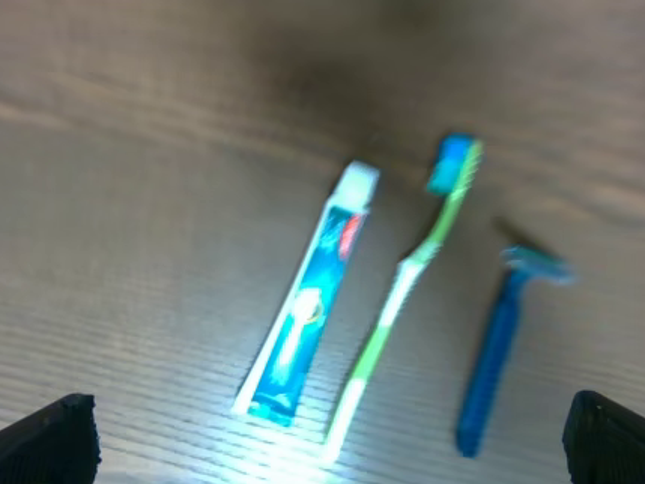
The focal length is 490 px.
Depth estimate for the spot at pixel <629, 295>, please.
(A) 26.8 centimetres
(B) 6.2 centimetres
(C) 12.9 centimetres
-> (A)
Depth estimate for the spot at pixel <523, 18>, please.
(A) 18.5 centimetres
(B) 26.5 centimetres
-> (B)
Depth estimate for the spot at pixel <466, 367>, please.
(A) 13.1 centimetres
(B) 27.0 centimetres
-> (B)
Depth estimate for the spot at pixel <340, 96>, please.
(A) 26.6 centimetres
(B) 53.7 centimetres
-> (A)
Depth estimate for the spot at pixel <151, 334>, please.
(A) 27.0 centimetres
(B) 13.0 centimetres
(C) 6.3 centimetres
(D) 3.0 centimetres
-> (A)
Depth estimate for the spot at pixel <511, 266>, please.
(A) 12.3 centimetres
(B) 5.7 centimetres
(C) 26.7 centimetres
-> (C)
